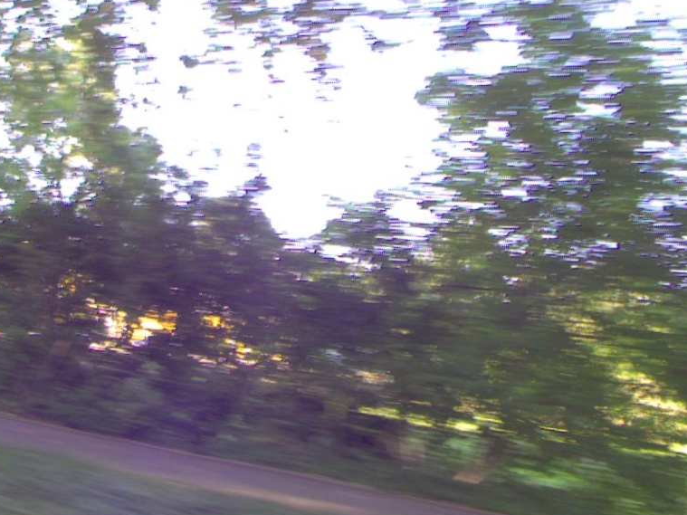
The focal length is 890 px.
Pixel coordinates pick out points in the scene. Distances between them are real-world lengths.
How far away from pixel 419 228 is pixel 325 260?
5.53 feet

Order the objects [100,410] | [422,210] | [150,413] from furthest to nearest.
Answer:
[422,210] → [100,410] → [150,413]

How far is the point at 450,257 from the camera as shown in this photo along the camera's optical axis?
48.9 ft

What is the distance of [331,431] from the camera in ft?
42.1

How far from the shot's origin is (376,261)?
1272cm

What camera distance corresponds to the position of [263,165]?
13913 millimetres

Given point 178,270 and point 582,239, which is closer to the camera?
point 582,239

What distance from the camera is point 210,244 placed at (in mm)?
14139

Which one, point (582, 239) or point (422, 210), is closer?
point (582, 239)

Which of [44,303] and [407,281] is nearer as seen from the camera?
[407,281]

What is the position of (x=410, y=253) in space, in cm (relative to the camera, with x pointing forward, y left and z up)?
(1536, -107, 4)

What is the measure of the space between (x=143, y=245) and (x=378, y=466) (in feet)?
18.4

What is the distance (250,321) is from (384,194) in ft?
9.25

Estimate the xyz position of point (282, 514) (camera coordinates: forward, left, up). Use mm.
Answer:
(7296, 500, -2058)

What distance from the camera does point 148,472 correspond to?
8.87 meters

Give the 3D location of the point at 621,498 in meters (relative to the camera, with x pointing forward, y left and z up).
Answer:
(13.74, -4.09, -3.46)

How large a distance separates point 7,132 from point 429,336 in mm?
10446

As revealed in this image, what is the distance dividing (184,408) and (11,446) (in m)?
6.97

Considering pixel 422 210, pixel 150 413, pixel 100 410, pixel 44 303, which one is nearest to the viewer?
pixel 150 413

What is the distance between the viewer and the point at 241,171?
47.1ft

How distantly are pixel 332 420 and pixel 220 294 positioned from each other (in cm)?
405

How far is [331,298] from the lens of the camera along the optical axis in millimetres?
13506

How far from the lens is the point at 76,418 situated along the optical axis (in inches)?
511
